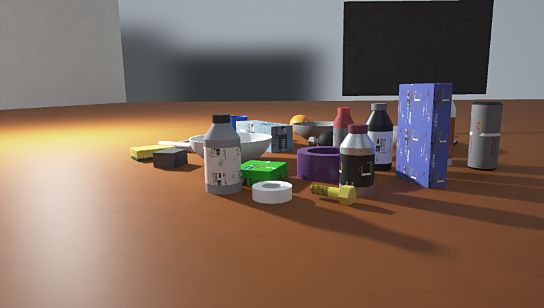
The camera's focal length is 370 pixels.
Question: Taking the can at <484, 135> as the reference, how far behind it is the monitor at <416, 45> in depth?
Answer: 53.8 cm

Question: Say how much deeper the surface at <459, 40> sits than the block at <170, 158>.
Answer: 46.2 cm

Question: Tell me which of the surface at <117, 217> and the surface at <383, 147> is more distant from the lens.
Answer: the surface at <383, 147>

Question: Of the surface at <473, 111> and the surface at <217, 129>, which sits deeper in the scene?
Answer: the surface at <473, 111>

